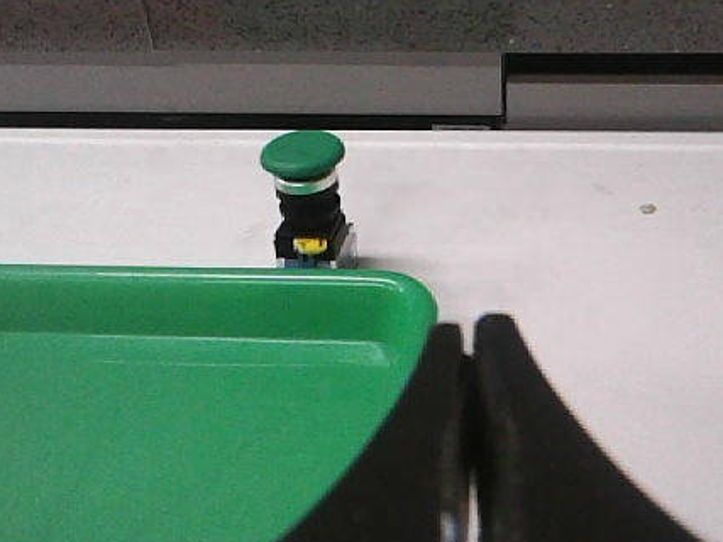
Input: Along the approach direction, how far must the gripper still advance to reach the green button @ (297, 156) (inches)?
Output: The green button @ (297, 156) is 9.9 in ahead.
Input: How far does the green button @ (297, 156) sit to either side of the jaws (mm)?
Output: Around 80 mm to the left.
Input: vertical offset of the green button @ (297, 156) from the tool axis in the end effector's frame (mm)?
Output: You'd move 62 mm down.
